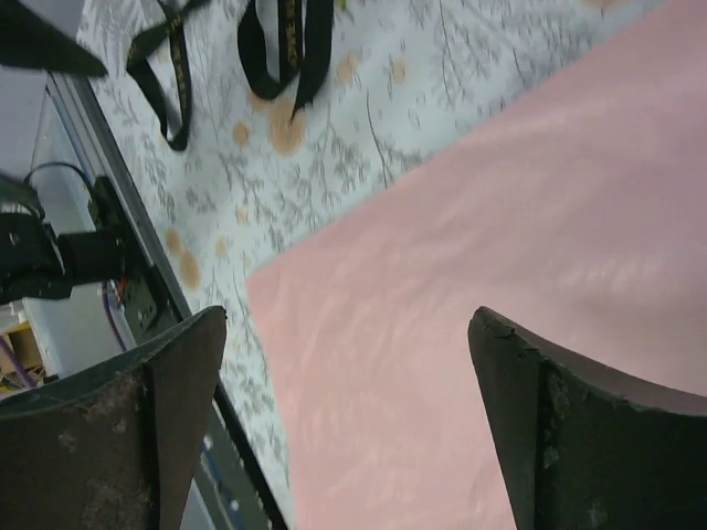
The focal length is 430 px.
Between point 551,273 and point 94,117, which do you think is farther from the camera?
point 94,117

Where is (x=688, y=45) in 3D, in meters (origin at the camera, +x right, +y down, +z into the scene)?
(0.130, -0.085, 0.166)

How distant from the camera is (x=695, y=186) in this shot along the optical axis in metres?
0.171

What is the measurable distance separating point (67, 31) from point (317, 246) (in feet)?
1.694

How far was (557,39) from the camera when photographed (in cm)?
19.5

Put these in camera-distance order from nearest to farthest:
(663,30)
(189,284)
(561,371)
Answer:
1. (561,371)
2. (663,30)
3. (189,284)

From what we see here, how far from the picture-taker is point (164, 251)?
475mm

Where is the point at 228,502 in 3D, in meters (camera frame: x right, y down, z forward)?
(-0.132, 0.252, 0.458)

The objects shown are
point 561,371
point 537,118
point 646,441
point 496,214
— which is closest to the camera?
point 646,441

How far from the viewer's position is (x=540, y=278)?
0.216m

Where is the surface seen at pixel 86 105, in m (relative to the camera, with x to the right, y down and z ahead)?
(-0.338, -0.206, 0.546)

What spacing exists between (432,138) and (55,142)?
630mm

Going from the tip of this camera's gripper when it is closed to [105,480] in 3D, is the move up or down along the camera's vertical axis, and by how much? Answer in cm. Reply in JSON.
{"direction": "down", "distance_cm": 2.1}

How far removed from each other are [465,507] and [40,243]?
455 millimetres

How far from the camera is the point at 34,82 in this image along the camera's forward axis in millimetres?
614

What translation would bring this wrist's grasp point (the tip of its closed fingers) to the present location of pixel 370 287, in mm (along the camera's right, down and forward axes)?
(15, -4, 140)

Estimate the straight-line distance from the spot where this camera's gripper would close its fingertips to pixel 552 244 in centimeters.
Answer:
12.1

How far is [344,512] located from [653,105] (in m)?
0.339

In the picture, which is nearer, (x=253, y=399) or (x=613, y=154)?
(x=613, y=154)

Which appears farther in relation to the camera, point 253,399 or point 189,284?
point 189,284

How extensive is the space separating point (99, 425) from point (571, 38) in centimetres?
22.5

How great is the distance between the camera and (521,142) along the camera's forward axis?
21.2 cm

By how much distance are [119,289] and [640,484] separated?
57.1 cm

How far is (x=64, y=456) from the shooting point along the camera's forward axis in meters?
0.065

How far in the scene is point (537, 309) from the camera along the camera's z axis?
0.721ft

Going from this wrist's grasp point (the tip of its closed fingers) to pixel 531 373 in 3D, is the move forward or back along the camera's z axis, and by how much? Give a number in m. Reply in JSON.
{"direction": "back", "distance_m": 0.051}

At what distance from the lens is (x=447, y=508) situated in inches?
10.90
